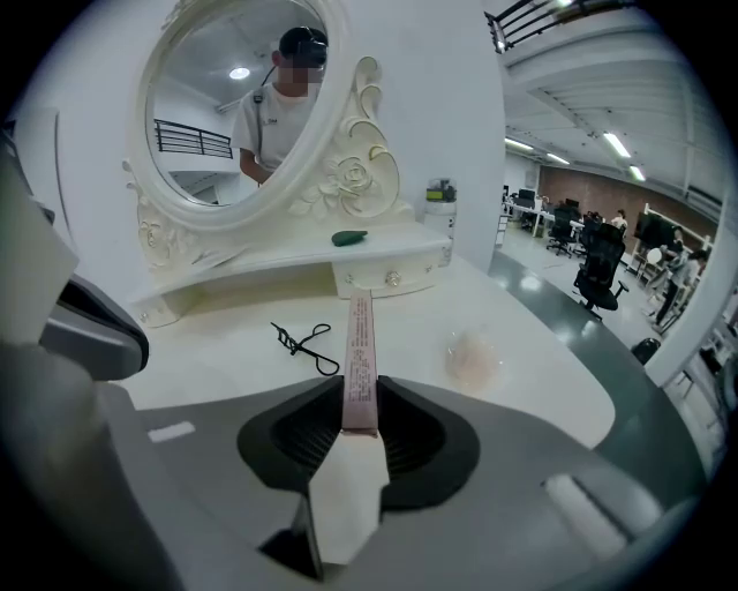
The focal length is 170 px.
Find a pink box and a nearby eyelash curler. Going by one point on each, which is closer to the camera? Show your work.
Pink box: pixel (360, 336), depth ≈ 12.8 cm
Nearby eyelash curler: pixel (303, 341), depth ≈ 21.3 cm
Comparison: 12.8 < 21.3
Closer: pink box
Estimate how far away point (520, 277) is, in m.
1.873
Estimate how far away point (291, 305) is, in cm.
29.3
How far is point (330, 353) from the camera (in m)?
0.200
